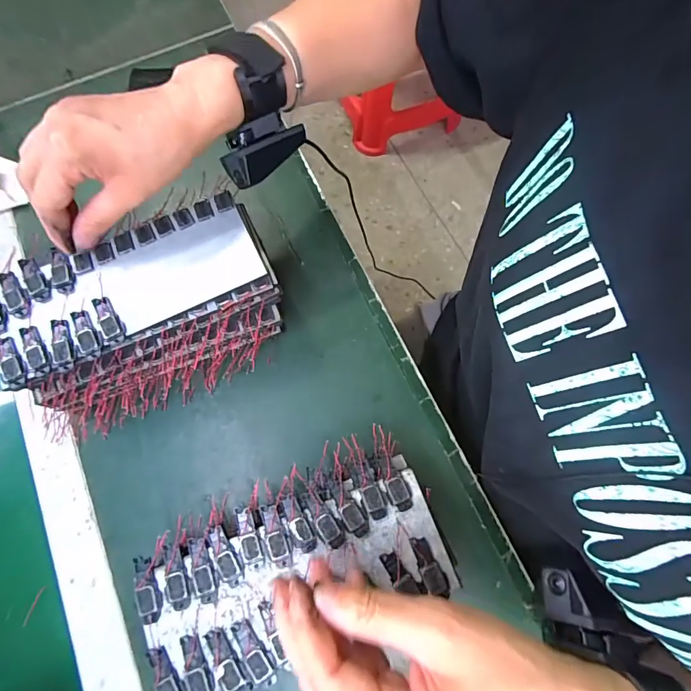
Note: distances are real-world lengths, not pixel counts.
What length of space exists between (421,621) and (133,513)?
0.247m

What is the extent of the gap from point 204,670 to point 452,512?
0.674 ft

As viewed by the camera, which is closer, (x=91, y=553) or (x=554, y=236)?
(x=554, y=236)

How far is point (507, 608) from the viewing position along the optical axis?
1.041 feet

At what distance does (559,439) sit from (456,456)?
0.410 ft

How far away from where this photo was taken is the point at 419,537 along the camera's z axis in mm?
273

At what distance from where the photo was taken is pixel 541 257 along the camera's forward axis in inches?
8.58

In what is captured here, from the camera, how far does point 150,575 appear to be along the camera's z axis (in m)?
0.261

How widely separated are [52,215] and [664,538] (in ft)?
1.249

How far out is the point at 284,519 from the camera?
0.272 meters

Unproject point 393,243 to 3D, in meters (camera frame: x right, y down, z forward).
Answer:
(0.138, -0.301, 1.174)

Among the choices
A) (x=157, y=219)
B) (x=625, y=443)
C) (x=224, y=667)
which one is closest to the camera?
(x=625, y=443)

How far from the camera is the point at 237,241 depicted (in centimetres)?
30.0

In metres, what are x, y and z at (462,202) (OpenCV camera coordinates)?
(0.349, -0.428, 1.204)

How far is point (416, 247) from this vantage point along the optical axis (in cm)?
116.8

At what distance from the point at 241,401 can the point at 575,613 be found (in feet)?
0.882

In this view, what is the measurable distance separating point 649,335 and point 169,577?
302mm

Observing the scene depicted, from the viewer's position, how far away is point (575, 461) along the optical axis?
0.221m

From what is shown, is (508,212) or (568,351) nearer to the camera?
(568,351)

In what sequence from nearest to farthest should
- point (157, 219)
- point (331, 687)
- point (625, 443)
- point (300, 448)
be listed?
1. point (331, 687)
2. point (625, 443)
3. point (157, 219)
4. point (300, 448)

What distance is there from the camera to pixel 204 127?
25.9 cm

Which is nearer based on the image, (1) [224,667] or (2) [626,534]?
(2) [626,534]

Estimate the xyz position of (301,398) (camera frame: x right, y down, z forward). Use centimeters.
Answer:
(-4.0, 4.7, 35.4)
